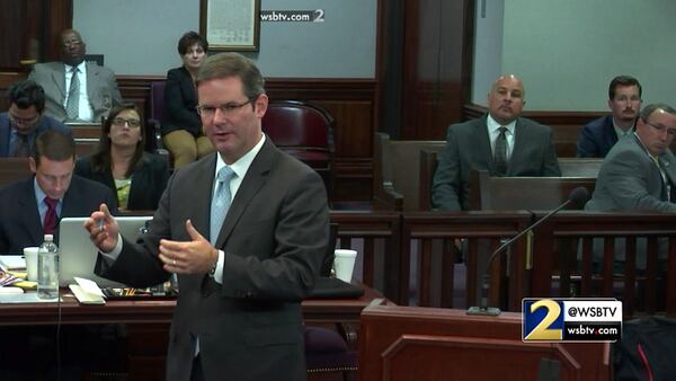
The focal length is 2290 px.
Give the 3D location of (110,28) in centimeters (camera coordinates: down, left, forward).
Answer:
(-139, 195, 1971)

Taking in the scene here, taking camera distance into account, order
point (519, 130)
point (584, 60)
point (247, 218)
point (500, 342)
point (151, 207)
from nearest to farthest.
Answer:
1. point (500, 342)
2. point (247, 218)
3. point (151, 207)
4. point (519, 130)
5. point (584, 60)

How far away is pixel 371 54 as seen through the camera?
20.5 m

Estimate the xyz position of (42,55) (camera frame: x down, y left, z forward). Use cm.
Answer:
(-114, 250, 1940)

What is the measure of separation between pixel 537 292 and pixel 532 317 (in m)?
6.31

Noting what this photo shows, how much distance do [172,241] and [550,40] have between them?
1234 centimetres

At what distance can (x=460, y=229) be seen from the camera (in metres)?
10.1

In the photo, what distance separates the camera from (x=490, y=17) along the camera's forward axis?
694 inches

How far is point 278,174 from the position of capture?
5.55 metres

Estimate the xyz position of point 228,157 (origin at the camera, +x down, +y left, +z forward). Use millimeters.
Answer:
(-80, 264, 5512)

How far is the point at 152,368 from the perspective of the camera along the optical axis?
9222mm

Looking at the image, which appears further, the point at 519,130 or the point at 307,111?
the point at 307,111

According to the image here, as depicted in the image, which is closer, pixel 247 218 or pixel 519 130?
pixel 247 218

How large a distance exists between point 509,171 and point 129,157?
2.67 meters

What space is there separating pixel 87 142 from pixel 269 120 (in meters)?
5.46

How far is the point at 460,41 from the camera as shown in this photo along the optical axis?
18.5 meters

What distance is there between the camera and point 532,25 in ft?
56.4

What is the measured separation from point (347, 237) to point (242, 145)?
14.6ft

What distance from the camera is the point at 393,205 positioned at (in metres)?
12.7

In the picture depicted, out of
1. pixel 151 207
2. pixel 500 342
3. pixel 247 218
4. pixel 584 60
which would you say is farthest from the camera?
pixel 584 60

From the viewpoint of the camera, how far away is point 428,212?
10.0 m

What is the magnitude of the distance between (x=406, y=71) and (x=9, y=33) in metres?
3.97

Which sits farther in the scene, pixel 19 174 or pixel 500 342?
pixel 19 174
